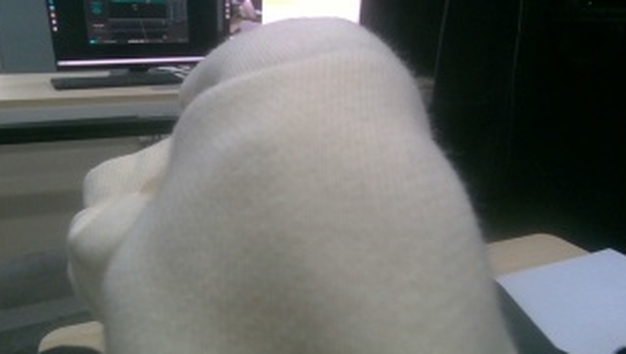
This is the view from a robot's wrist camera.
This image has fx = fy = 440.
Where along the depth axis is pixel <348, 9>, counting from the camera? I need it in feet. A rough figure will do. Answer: 6 feet
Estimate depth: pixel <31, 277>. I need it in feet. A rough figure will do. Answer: 5 feet
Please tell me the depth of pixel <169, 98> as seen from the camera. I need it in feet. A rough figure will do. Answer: 4 feet
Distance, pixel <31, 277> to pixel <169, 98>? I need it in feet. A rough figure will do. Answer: 3 feet
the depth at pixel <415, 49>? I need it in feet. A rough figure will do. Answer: 6 feet
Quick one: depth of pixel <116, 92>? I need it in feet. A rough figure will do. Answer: 4 feet
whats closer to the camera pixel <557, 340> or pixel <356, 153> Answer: pixel <356, 153>
